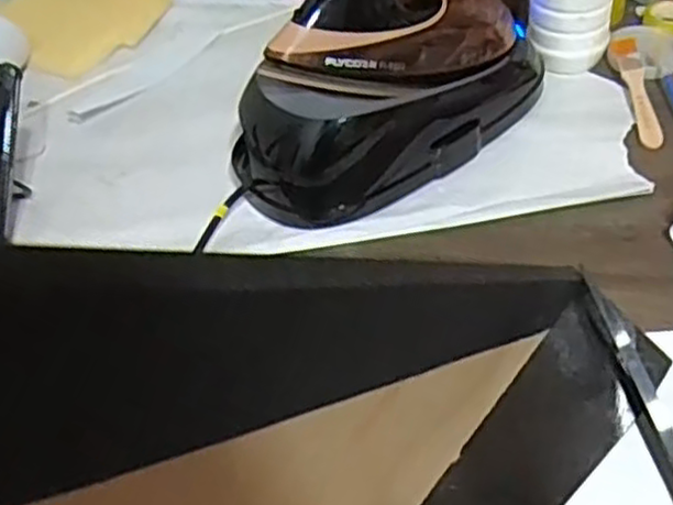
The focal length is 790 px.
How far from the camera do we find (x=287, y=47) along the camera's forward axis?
1.963 ft

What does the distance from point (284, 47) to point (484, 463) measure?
40.4cm

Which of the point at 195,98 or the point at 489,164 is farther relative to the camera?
the point at 195,98

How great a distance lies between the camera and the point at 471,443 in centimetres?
28.2

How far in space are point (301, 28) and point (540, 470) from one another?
1.391ft

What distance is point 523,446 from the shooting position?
270 millimetres

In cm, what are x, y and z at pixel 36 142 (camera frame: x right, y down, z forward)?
(-28.6, -10.5, 77.0)

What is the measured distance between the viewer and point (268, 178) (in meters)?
0.657

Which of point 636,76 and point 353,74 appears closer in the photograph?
point 353,74

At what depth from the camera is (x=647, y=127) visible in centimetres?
68.1

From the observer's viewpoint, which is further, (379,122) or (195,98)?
(195,98)

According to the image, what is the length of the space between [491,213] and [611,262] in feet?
0.336

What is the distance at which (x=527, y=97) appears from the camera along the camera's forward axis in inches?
28.43

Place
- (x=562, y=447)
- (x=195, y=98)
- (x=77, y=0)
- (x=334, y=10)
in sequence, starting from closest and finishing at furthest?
(x=562, y=447) → (x=334, y=10) → (x=195, y=98) → (x=77, y=0)

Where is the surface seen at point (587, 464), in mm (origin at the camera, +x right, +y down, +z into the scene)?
(82, 69, 257)

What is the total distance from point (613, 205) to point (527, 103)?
0.142 m

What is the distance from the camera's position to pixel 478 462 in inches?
11.01

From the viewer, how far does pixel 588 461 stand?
0.257m

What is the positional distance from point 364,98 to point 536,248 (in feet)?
0.585

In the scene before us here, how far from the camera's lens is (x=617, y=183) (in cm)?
64.5

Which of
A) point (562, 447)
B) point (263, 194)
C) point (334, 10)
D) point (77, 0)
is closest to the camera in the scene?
point (562, 447)

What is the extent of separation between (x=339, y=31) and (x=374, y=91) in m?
0.054

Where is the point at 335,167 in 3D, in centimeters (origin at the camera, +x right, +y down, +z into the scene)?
(0.0, -6.9, 64.5)
